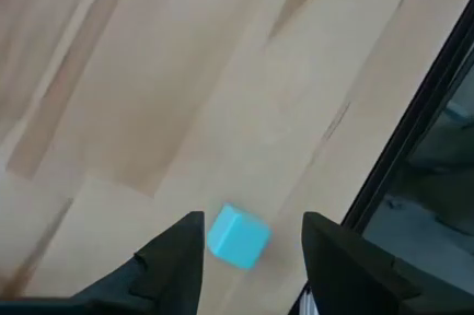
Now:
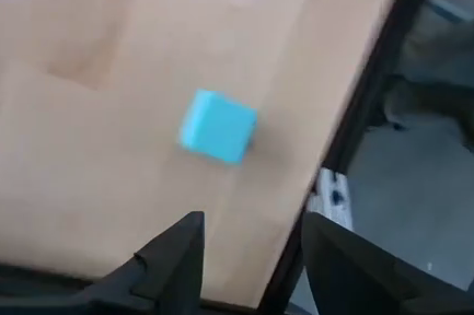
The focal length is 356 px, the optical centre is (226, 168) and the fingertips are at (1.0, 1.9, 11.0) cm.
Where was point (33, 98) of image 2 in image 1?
[101, 198]
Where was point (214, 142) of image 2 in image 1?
[233, 250]
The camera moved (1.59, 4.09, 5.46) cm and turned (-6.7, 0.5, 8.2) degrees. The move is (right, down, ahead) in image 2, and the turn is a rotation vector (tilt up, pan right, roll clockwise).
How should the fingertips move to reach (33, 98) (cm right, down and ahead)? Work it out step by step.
In image 1: (101, 198)
Lens distortion: small
Corrected for the turn = (101, 198) rotated by (6.7, -0.5, -8.2) degrees = (101, 174)
Disparity in y = 174 - 98 = 76 px
Pixels from centre = 174 - 168 = 6 px
Depth = (focal length * move down - pixels from centre * move ahead) / disparity = (356 * 4.09 - 6 * 5.46) / 76 = (1456.04 - 32.76) / 76 = 1423.28 / 76 = 18.7 cm
Right of the camera = (x - centre x) * depth / focal length = (33 - 226) * 18.7 / 356 = -10.1 cm
Down from the camera = (y - centre y) * depth / focal length = (98 - 168) * 18.7 / 356 = -3.7 cm
Offset = (right, down, depth) - fingertips = (-10.1, -3.7, 18.7) - (1.0, 1.9, 11.0) = (-11.1, -5.6, 7.7) cm
Is that point where the fingertips would close? no
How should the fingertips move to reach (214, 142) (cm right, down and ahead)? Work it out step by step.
In image 1: (233, 250)
Lens distortion: small
Corrected for the turn = (233, 250) rotated by (6.7, -0.5, -8.2) degrees = (238, 206)
Disparity in y = 206 - 142 = 64 px
Pixels from centre = 206 - 168 = 38 px
Depth = (focal length * move down - pixels from centre * move ahead) / disparity = (356 * 4.09 - 38 * 5.46) / 64 = (1456.04 - 207.48) / 64 = 1248.56 / 64 = 19.5 cm
Right of the camera = (x - centre x) * depth / focal length = (214 - 226) * 19.5 / 356 = -0.7 cm
Down from the camera = (y - centre y) * depth / focal length = (142 - 168) * 19.5 / 356 = -1.4 cm
Offset = (right, down, depth) - fingertips = (-0.7, -1.4, 19.5) - (1.0, 1.9, 11.0) = (-1.7, -3.3, 8.5) cm
Is that point where the fingertips would close? no
